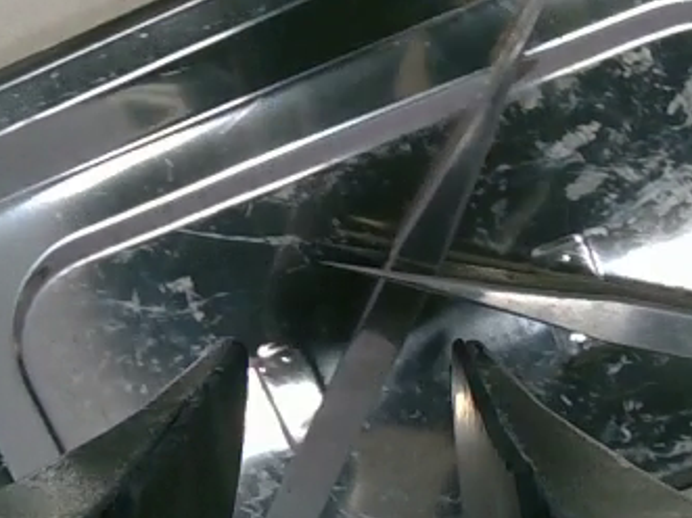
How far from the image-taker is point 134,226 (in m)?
0.167

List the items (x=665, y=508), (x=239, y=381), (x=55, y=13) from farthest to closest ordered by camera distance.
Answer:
(x=55, y=13), (x=239, y=381), (x=665, y=508)

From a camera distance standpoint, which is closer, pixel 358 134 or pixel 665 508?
pixel 665 508

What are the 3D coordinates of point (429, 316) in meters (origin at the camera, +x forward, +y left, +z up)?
(0.163, -0.017, -0.011)

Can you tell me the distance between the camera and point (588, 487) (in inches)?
3.21

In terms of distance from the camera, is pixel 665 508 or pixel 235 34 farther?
pixel 235 34

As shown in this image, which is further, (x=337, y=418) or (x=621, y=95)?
(x=337, y=418)

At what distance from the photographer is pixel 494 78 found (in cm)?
14.9

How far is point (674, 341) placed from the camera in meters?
0.157

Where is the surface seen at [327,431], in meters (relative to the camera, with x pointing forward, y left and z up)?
(0.173, 0.004, -0.036)

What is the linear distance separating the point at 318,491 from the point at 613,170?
3.59 inches

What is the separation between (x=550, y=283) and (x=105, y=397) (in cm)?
9.7

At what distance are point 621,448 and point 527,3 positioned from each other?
0.091 meters

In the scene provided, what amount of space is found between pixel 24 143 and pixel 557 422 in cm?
11.7

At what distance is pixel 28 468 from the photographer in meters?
0.186

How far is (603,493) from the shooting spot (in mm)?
79

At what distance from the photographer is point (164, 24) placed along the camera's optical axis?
15.1 centimetres

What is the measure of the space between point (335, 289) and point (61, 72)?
0.220ft

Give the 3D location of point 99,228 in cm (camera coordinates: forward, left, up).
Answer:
(16.8, 5.0, 0.6)

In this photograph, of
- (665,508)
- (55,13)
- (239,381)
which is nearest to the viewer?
(665,508)

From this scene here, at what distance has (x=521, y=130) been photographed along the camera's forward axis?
151mm

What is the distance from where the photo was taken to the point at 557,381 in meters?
0.163
